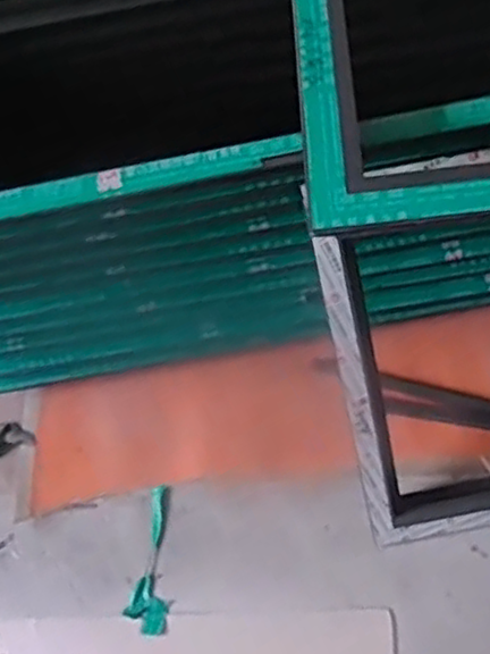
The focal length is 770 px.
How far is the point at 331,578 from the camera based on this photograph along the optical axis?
141.9 cm

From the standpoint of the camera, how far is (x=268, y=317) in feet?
5.00

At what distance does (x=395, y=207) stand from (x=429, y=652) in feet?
2.86

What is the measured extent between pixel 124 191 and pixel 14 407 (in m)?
0.76

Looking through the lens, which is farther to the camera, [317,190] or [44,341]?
[44,341]

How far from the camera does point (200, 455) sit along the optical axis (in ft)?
5.44

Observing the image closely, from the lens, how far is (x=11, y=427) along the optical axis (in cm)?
165.2

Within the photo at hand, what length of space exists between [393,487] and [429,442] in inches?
6.02

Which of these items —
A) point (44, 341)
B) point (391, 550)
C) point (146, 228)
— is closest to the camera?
point (146, 228)

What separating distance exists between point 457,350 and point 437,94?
0.57 meters

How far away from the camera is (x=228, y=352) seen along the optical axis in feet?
5.43

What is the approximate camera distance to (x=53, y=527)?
154.9 cm

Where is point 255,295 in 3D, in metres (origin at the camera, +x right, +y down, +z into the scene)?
(0.023, -0.060, 1.453)

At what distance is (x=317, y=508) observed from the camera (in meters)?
1.47

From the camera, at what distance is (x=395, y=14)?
157.0 centimetres

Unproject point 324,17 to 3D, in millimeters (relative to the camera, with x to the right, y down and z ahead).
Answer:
(107, -417, 1001)

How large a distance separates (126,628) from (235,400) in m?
0.47

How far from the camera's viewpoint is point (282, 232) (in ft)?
4.08

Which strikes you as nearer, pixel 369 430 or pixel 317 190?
pixel 317 190

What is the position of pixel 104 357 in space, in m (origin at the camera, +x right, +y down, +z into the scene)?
(-0.278, 0.057, 1.623)

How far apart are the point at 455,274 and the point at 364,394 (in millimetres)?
350

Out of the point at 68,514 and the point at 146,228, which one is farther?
the point at 68,514

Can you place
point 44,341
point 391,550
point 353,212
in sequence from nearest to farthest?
point 353,212, point 391,550, point 44,341
